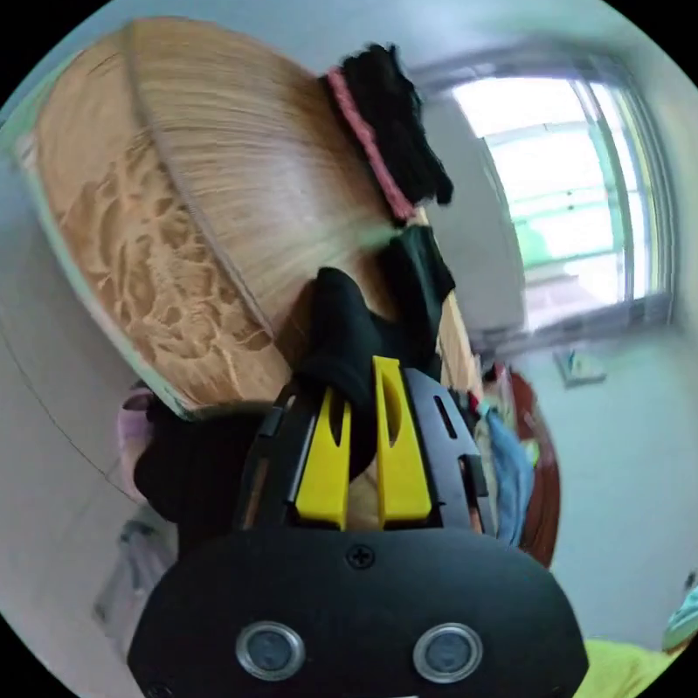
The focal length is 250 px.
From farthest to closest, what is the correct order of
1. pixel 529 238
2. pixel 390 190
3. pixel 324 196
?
pixel 529 238 → pixel 390 190 → pixel 324 196

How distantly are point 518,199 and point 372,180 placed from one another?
324.7 centimetres

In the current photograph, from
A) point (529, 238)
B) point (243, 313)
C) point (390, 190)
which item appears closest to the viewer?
point (243, 313)

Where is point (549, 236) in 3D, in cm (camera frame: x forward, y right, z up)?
(282.3, 308.3, 181.8)

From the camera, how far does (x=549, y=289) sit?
328.3 cm

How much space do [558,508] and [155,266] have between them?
130.46 inches

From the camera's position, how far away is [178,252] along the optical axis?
28.0cm

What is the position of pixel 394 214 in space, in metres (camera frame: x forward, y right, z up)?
(1.156, 0.227, 0.696)

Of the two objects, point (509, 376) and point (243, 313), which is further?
point (509, 376)

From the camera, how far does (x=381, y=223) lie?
99.2 centimetres

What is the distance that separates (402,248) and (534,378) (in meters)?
3.975

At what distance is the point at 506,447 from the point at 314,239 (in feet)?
5.292

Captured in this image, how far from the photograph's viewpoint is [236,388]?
360mm

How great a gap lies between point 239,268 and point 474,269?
3987 millimetres

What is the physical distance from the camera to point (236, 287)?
0.349 metres

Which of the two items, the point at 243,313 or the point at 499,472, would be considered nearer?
the point at 243,313

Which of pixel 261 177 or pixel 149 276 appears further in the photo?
pixel 261 177

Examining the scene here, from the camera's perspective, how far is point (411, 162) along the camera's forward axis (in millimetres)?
915

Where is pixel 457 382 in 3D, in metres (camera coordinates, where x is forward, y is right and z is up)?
(1.950, 0.918, -0.272)

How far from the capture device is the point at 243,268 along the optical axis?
0.363 metres

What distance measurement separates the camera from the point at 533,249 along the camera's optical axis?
3066mm

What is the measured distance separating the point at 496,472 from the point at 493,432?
0.313m

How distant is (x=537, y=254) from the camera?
3080 mm
